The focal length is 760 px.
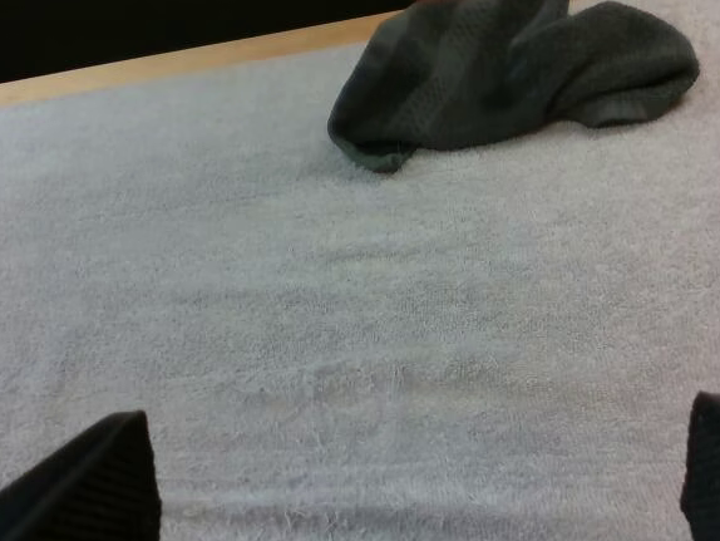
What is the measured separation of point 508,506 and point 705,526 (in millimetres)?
232

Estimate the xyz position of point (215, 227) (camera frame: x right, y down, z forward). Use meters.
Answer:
(-0.103, -0.030, 0.549)

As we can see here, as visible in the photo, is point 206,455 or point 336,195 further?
point 336,195

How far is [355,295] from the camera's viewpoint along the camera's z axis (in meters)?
0.459

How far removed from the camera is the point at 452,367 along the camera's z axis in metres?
0.396

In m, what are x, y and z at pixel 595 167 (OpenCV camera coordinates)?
(0.148, -0.065, 0.481)

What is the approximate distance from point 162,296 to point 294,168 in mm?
140

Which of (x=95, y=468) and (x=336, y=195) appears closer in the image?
(x=95, y=468)

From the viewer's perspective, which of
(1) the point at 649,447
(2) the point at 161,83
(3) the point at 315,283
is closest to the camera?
(1) the point at 649,447

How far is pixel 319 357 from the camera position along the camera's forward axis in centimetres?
43.0

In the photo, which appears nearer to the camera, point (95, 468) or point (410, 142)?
point (95, 468)

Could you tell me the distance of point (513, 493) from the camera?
328mm

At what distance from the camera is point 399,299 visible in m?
0.445

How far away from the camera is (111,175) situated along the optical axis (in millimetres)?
642

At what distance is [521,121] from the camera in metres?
0.522

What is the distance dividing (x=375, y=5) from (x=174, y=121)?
1.228 ft

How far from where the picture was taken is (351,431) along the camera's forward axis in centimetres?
38.4

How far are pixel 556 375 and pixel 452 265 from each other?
10.6 cm

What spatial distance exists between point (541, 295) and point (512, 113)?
163mm

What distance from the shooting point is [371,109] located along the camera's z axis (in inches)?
21.29

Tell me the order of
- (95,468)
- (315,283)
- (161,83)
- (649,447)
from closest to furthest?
(95,468), (649,447), (315,283), (161,83)

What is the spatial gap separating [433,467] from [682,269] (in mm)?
172

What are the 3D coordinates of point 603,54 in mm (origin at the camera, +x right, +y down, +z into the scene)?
(161, -142, 508)
